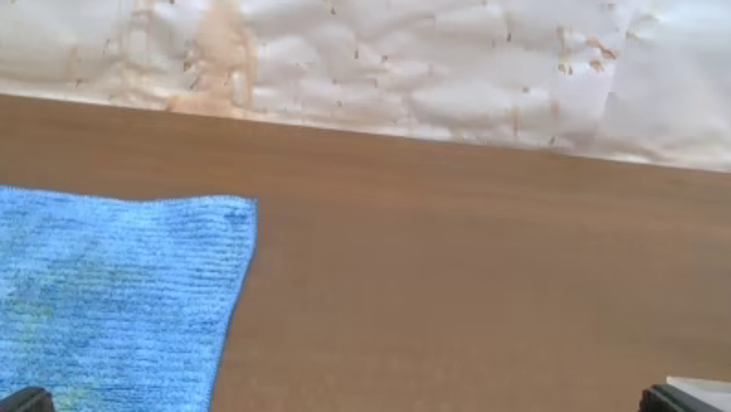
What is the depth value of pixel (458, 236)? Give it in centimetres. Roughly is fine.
47 centimetres
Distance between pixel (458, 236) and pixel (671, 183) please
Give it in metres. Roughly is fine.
0.27 metres
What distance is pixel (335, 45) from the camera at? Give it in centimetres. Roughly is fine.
58 centimetres
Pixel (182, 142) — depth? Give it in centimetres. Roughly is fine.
54 centimetres
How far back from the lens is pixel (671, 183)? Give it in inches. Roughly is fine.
24 inches
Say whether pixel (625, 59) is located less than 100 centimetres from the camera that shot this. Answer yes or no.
yes
